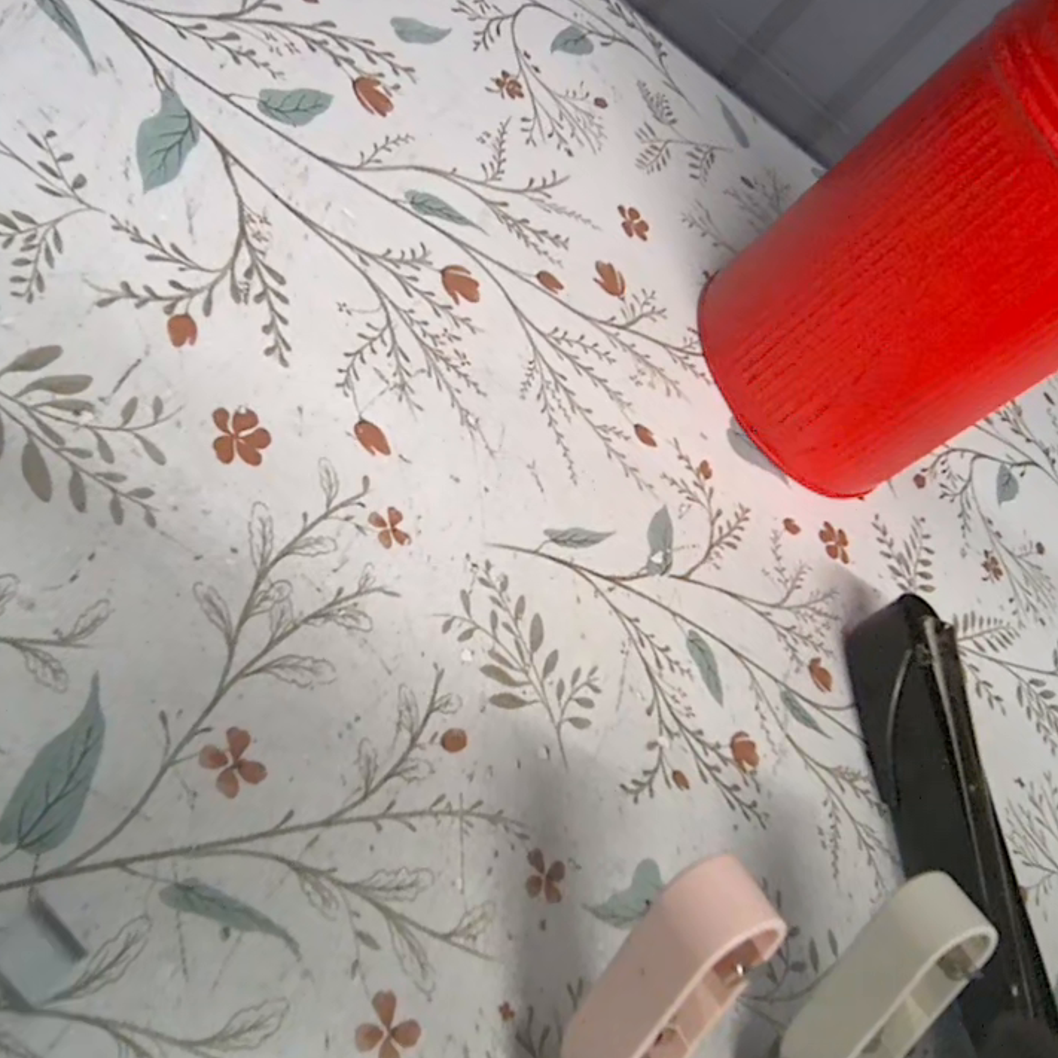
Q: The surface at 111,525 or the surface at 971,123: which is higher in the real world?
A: surface at 971,123
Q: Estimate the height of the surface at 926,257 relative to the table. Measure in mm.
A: 88
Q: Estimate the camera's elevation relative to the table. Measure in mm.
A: 210
